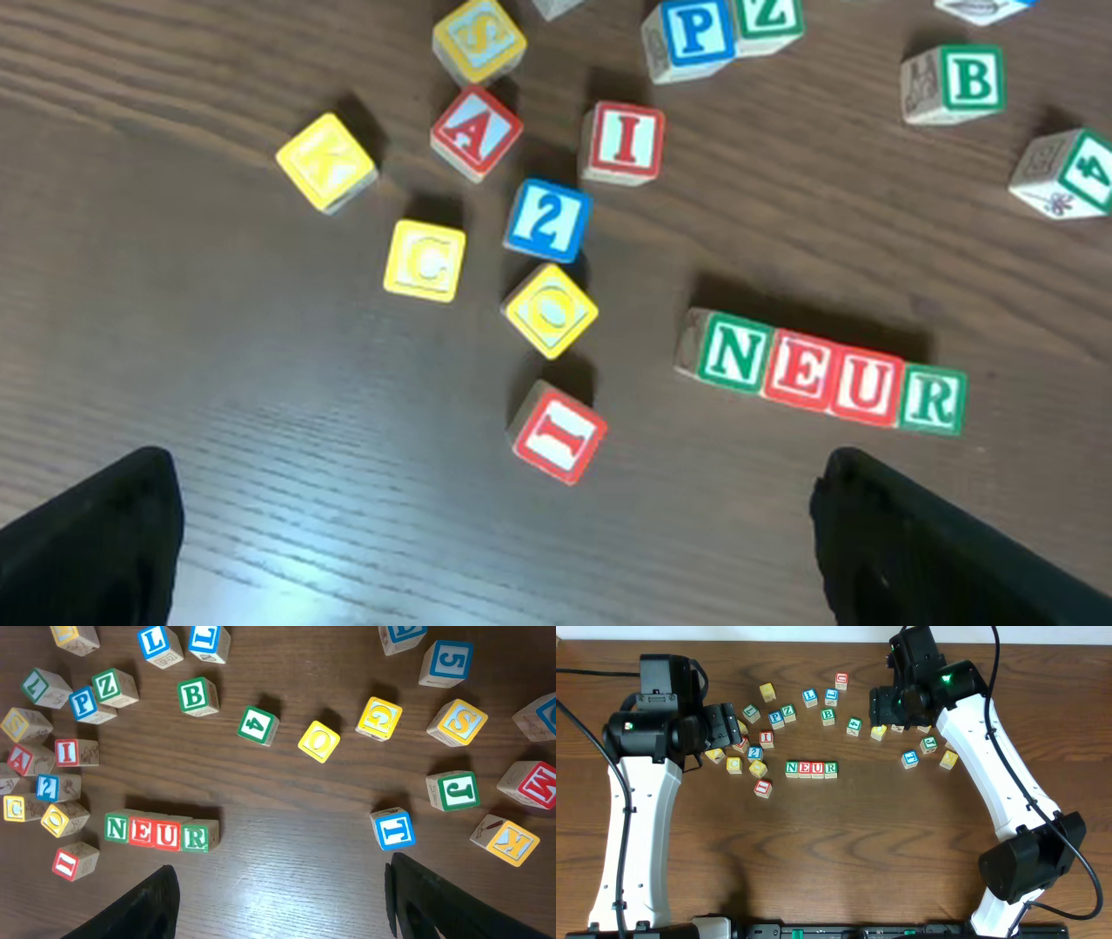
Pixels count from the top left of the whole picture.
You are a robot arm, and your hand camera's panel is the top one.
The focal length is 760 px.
Query: sideways offset the blue-lettered cube at pixel (550, 220) vs gripper
[m] Leave out the unit. Count right as positive.
Result: +0.025
Query: How far ahead, along the approach direction, is the blue-lettered cube at pixel (550, 220) from the gripper fingers, in m? Leave out the unit.
Result: 0.216
